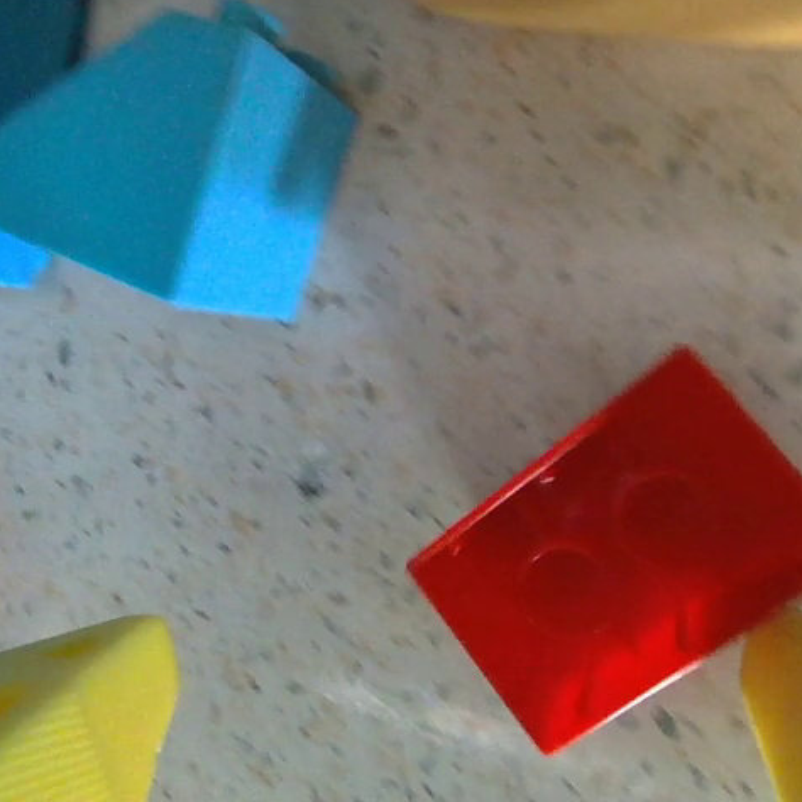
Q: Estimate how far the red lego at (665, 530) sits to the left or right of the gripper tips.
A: Roughly 2.6 centimeters to the right.
